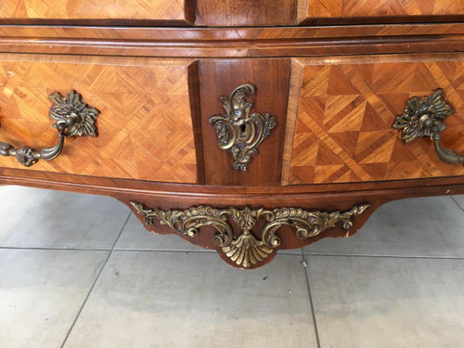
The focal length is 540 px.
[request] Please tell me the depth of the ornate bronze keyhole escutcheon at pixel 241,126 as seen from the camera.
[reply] About 57.3 cm
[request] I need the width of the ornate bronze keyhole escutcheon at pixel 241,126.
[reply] About 7.0 cm
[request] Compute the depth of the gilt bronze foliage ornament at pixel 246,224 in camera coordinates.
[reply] About 63.2 cm
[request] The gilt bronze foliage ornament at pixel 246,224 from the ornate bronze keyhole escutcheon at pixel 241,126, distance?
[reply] About 12.4 cm
